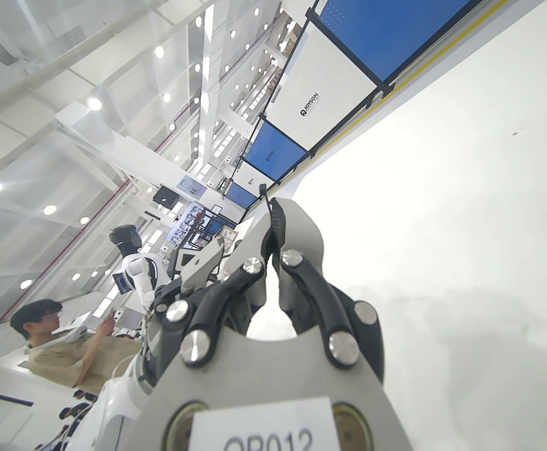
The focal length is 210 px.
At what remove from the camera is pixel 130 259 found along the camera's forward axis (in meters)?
1.419

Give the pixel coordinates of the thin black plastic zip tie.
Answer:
(263, 188)

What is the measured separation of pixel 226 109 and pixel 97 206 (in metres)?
4.149

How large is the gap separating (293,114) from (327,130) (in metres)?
0.531

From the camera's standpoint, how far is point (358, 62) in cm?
193.8

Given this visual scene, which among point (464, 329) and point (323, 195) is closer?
point (464, 329)

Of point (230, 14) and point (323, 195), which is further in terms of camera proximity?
point (230, 14)

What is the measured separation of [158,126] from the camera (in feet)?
15.780

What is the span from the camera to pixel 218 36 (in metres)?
4.256

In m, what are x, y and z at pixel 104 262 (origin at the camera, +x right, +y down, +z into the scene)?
(-4.742, 1.347, 5.213)

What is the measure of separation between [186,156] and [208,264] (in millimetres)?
6459

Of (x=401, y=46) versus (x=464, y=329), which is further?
(x=401, y=46)

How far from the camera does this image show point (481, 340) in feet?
0.432

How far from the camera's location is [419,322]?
170mm

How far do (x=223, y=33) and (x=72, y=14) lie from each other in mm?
2772

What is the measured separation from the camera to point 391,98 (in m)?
1.878

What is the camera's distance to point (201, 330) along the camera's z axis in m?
0.061

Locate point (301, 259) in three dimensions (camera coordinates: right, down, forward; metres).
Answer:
(0.011, 0.020, 0.086)
